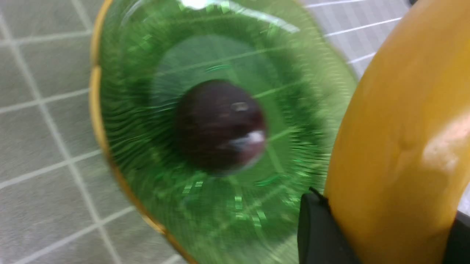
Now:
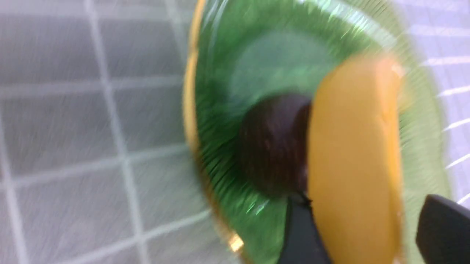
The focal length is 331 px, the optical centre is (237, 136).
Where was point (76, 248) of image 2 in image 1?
[42, 241]
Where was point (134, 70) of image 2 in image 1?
[64, 84]
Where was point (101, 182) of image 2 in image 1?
[52, 184]
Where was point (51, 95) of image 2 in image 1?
out of view
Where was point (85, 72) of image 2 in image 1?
[18, 94]
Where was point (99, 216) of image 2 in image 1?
[57, 212]
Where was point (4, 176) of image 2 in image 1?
out of view
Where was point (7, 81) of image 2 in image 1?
out of view
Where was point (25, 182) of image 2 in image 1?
out of view
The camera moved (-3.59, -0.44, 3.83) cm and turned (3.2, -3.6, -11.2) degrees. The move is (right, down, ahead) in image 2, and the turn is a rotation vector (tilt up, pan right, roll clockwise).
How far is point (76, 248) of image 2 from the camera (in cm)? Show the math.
Same point in image 1: (42, 241)
Lens distortion: small
With the camera's turn undone = (42, 241) rotated by (-3.2, 3.6, 11.2) degrees = (48, 220)
Disparity in x = 48 − 76 = -28 px
Pixels from centre = 48 − 237 = -189 px
Depth = (focal length × move right − pixels from centre × move ahead) ÷ disparity = (331 × (-3.59) − (-189) × 3.83) ÷ (-28) = (-1188.29 − (-723.87)) ÷ (-28) = -464.42 ÷ (-28) = 16.6 cm
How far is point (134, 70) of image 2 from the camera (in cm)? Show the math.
Same point in image 1: (64, 84)
Lens distortion: small
With the camera's turn undone = (64, 84) rotated by (-3.2, 3.6, 11.2) degrees = (102, 75)
Disparity in x = 102 − 134 = -32 px
Pixels from centre = 102 − 237 = -135 px
Depth = (focal length × move right − pixels from centre × move ahead) ÷ disparity = (331 × (-3.59) − (-135) × 3.83) ÷ (-32) = (-1188.29 − (-517.05)) ÷ (-32) = -671.24 ÷ (-32) = 21.0 cm
